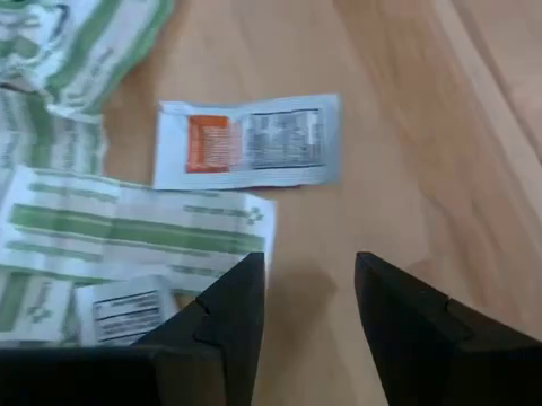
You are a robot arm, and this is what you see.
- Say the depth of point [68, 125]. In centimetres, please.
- ~12.7 cm
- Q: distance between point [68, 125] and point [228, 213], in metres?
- ~0.064 m
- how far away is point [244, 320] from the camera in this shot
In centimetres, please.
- ~7.4 cm
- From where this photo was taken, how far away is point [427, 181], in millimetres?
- ~124 mm
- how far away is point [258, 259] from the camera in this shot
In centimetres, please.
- ~9.8 cm
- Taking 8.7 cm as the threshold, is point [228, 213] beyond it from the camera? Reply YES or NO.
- YES
